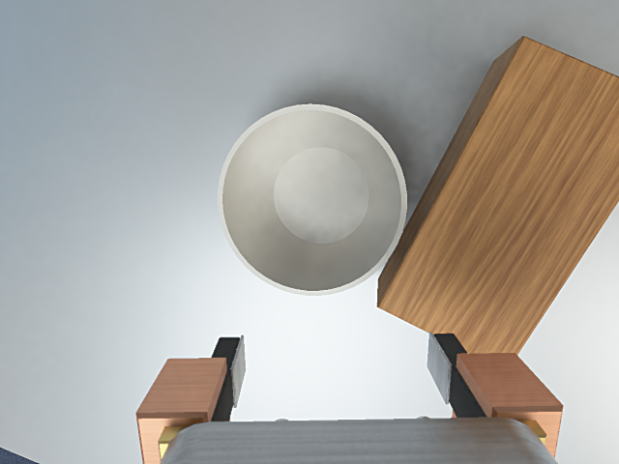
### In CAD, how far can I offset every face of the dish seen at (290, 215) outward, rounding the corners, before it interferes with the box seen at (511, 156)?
About 0.4 centimetres.

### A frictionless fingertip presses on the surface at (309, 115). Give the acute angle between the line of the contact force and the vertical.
About 79°.

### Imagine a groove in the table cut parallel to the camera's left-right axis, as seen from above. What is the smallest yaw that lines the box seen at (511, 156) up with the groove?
About 65°.

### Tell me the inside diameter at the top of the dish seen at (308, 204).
About 8.6 centimetres.

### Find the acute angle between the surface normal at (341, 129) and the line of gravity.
About 66°.

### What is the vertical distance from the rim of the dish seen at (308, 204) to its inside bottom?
About 3.8 centimetres.

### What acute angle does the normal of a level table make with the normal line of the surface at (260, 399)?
About 0°.

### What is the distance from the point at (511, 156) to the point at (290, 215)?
About 11.7 centimetres.

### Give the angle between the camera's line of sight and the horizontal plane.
About 76°.

